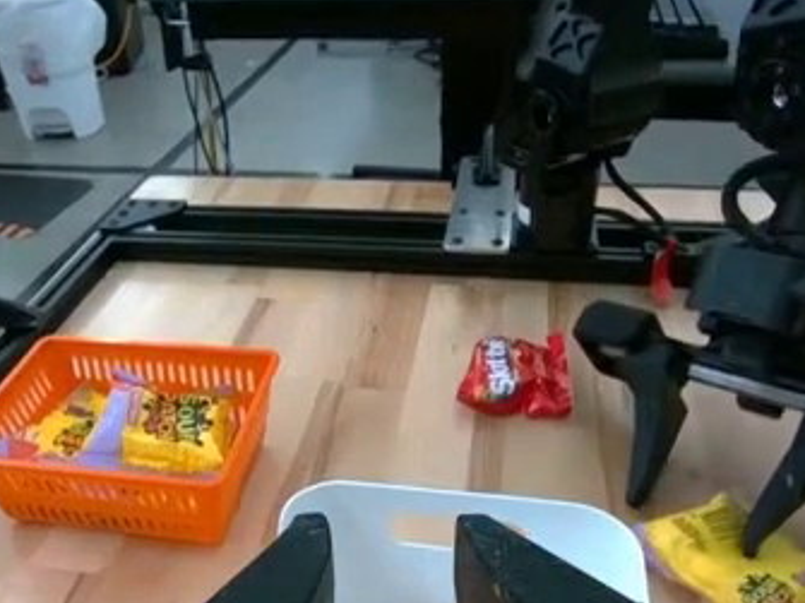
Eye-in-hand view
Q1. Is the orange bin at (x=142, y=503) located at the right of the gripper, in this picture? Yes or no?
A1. no

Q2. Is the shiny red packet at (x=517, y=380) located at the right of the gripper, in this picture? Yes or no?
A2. yes

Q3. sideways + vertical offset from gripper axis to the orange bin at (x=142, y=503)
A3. left by 102 mm, down by 121 mm

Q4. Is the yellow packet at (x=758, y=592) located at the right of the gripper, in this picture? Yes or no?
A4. yes

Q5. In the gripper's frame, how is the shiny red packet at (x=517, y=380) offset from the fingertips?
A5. right by 105 mm, down by 88 mm, forward by 352 mm

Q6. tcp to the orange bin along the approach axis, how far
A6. about 254 mm

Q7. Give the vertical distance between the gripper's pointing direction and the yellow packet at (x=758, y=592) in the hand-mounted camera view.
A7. down by 140 mm

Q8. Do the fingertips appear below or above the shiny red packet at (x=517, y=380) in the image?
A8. below

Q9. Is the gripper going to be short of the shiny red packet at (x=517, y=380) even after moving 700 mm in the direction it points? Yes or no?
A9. no

